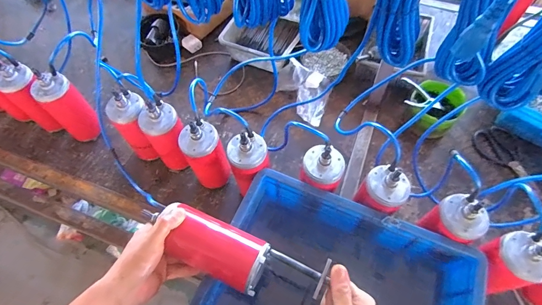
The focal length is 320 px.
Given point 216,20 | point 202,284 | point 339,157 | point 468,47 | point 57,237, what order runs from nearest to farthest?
point 468,47
point 202,284
point 339,157
point 216,20
point 57,237

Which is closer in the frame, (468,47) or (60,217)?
(468,47)

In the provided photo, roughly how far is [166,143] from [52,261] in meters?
1.147

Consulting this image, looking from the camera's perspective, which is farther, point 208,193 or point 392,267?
point 392,267

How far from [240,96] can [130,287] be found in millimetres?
555

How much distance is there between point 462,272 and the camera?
52.9 cm

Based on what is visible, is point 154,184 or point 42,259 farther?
point 42,259

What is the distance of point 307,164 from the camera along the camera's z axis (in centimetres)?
56.0

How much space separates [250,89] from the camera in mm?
875

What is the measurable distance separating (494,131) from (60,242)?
1635 millimetres

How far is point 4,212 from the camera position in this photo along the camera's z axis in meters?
1.493

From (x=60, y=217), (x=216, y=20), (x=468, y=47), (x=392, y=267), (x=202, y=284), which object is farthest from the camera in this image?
(x=216, y=20)

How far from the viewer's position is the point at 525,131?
742 mm

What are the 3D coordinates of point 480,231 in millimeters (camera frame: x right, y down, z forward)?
(326, 123, 495)

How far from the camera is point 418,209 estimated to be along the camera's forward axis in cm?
69.4

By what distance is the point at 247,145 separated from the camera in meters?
0.564

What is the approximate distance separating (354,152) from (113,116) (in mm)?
532

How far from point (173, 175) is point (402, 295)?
2.158ft

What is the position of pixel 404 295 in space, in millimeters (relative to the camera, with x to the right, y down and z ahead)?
(347, 371, 827)

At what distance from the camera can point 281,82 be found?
2.888ft

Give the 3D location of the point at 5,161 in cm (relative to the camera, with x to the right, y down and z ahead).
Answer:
(-64.4, 2.2, 77.2)

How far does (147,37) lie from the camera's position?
87.8cm

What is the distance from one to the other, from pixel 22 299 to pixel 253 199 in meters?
1.432
